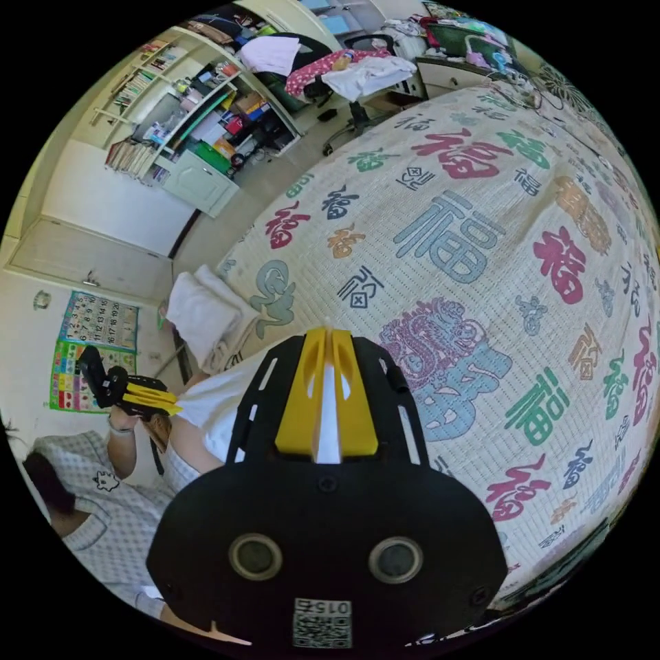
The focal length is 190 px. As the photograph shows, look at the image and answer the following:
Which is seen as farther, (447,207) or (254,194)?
(254,194)

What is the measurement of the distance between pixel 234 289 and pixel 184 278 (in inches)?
4.84

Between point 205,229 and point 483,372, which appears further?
point 205,229

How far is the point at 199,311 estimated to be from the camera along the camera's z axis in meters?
0.305

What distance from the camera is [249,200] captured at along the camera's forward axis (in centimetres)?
115.3

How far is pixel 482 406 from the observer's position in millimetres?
174

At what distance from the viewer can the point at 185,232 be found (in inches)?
63.89

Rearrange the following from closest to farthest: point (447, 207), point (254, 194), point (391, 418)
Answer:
1. point (391, 418)
2. point (447, 207)
3. point (254, 194)

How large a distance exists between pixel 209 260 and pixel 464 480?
1758 millimetres

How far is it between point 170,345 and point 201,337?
1.320 m

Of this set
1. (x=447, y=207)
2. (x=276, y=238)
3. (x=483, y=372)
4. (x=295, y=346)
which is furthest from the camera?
(x=276, y=238)

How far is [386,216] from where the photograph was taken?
25.4 cm

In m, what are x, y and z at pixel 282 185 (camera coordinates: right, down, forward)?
(-0.316, -0.972, 1.019)

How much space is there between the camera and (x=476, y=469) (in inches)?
6.33

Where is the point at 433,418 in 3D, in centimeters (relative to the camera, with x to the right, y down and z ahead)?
(12.1, 9.9, 19.8)

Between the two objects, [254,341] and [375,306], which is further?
[254,341]

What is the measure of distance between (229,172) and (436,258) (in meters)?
2.146

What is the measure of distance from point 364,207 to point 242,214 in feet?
4.280

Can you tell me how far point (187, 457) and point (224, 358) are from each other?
237 mm

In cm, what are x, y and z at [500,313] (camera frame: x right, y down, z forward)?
(20.3, -2.6, 17.7)

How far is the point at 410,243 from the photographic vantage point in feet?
0.772

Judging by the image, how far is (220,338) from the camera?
0.307 metres

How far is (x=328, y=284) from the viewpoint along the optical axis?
28.3 cm
